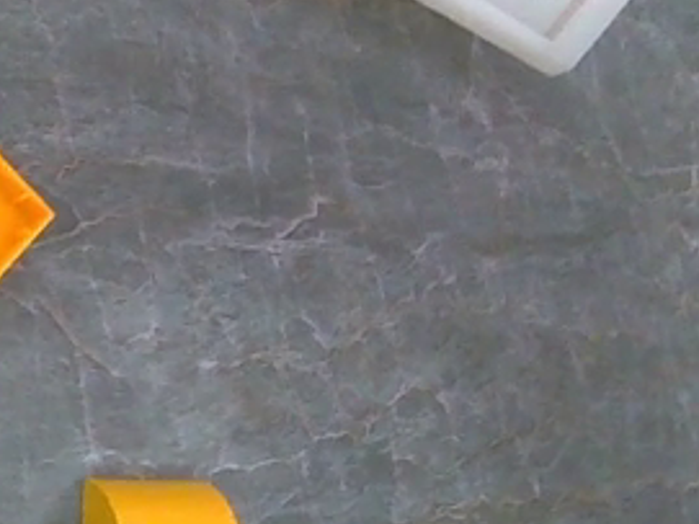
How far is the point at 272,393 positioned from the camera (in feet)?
0.880

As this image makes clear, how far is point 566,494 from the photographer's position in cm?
34.5

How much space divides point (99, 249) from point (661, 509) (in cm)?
23.6

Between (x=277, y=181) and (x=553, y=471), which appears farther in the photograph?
(x=553, y=471)

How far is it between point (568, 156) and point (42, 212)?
22.2cm

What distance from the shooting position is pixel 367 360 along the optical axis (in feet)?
0.964

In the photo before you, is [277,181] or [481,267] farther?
[481,267]

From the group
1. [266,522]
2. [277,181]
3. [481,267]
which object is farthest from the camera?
[481,267]

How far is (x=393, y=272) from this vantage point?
1.009 ft

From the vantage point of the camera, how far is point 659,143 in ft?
1.392

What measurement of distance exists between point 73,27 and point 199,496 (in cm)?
11.8

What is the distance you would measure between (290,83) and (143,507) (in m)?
0.129

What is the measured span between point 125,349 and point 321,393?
0.205 ft

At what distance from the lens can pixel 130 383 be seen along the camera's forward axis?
0.239 meters

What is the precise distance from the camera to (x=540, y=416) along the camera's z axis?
1.124ft

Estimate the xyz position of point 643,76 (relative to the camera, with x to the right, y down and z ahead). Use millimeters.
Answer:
(117, -76, 426)

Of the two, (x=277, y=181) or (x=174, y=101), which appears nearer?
(x=174, y=101)

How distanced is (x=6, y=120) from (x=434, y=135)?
0.149 meters

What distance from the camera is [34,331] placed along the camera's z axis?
22.4 centimetres

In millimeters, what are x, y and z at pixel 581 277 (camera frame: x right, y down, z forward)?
(79, 5, 371)

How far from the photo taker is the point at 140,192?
0.819 ft

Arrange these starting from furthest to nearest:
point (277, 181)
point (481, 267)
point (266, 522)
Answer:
point (481, 267), point (277, 181), point (266, 522)

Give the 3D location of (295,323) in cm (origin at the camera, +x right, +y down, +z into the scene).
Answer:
(-1.5, 1.7, 27.7)
